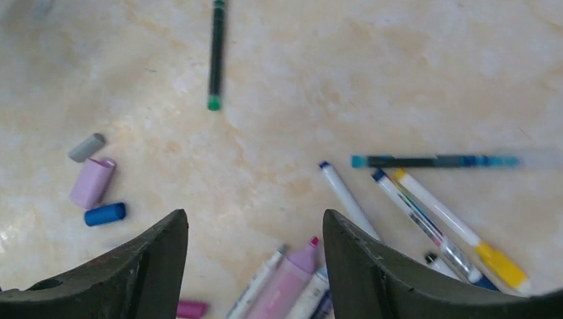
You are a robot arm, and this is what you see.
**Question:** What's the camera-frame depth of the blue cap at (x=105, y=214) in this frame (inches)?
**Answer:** 11.0 in

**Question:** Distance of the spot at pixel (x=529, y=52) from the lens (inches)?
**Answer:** 10.4 in

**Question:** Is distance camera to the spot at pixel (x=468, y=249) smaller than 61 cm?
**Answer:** yep

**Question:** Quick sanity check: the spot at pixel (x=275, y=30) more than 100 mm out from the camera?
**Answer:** yep

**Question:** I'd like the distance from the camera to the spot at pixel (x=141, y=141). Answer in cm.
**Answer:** 29.8 cm

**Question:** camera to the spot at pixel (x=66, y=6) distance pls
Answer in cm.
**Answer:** 32.7 cm

